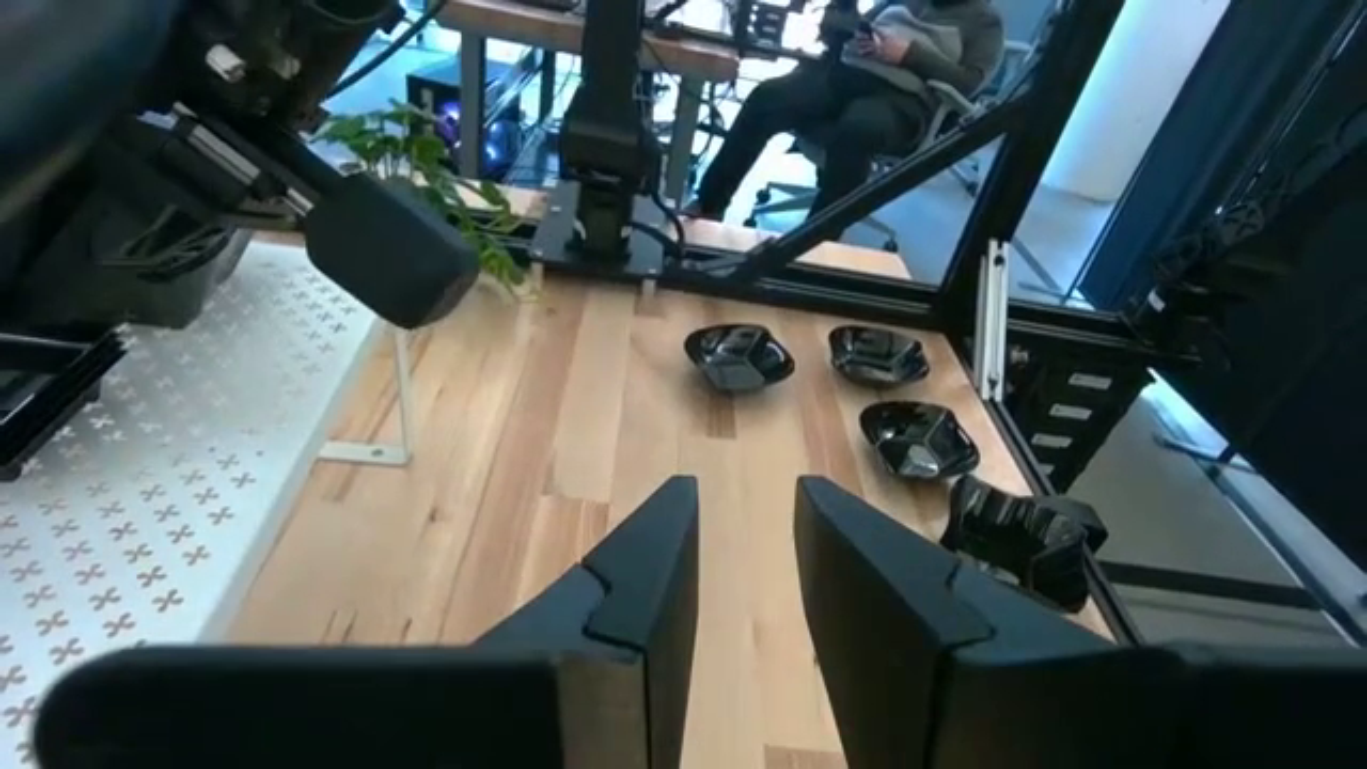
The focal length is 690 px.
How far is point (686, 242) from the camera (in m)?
0.743
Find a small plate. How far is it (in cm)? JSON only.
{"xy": [919, 438], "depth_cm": 51.1}
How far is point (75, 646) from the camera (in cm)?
17.9
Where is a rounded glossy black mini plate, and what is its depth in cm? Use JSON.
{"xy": [737, 353], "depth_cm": 55.0}
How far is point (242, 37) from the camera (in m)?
0.181
